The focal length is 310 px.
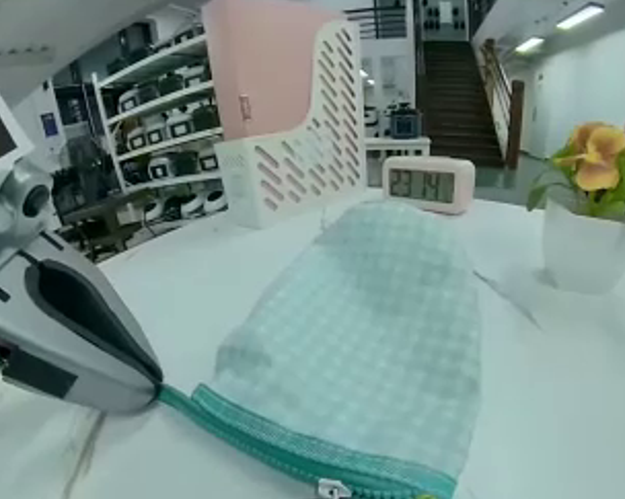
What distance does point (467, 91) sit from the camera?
4356 mm

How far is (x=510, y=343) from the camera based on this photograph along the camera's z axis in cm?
16.7

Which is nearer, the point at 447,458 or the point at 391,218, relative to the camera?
the point at 447,458

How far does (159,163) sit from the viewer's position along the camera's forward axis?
3.260 meters

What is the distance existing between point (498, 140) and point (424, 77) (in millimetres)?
1426

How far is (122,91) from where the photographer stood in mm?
3191

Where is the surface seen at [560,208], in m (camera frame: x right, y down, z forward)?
(0.194, -0.045, 0.213)

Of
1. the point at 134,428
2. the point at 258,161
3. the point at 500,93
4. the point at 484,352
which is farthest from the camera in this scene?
the point at 500,93

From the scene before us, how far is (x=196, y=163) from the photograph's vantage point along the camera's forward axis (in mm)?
3155

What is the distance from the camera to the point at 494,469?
94 millimetres

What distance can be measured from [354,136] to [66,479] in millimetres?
591

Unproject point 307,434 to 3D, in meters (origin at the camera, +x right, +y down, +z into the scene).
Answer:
(-0.003, 0.073, 0.109)

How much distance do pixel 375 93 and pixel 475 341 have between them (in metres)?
5.012

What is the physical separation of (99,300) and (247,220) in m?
0.323

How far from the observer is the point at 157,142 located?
10.304ft

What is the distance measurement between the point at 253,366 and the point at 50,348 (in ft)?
0.308

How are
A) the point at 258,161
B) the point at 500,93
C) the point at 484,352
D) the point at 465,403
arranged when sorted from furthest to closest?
the point at 500,93, the point at 258,161, the point at 484,352, the point at 465,403

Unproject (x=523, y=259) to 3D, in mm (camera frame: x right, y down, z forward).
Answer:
(212, 0, 280)

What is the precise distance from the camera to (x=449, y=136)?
4413 millimetres

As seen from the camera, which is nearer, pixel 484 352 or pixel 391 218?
pixel 484 352

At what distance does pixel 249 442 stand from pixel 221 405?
2.3 centimetres

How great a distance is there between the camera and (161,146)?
308.0cm
